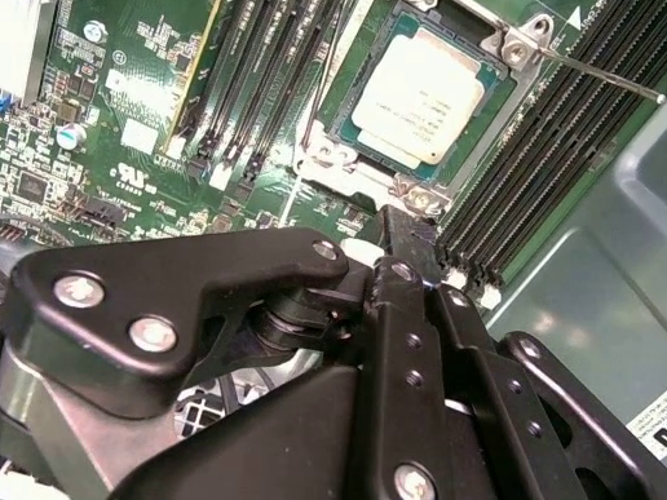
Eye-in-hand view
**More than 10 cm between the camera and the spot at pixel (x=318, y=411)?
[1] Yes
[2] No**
2

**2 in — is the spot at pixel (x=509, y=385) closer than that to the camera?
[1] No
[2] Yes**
1

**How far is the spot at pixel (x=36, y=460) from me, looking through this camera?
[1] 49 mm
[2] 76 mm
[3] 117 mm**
2

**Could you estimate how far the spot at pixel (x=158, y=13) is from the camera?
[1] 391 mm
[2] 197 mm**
2

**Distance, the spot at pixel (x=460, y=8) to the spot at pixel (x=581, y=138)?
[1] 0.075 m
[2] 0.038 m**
1

